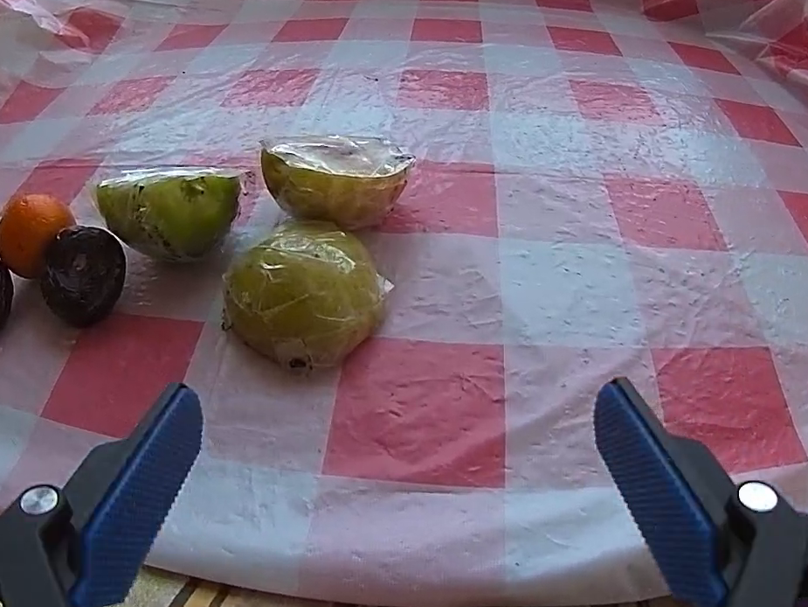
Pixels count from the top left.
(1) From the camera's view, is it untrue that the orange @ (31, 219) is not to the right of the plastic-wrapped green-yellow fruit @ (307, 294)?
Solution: no
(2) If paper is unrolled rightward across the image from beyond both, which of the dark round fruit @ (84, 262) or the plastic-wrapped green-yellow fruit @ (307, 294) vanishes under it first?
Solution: the dark round fruit
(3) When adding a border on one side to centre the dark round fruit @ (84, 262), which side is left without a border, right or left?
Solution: right
